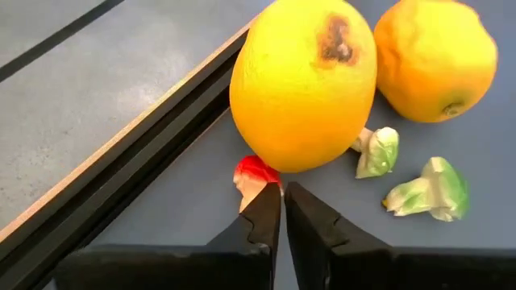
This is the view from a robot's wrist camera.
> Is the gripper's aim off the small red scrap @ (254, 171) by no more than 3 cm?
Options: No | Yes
Yes
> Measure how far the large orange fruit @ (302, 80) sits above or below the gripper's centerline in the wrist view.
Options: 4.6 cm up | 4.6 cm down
4.6 cm up
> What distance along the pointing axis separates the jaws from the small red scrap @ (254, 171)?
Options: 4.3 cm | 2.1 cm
2.1 cm
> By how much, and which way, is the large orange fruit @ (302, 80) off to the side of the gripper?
0.5 cm to the right.
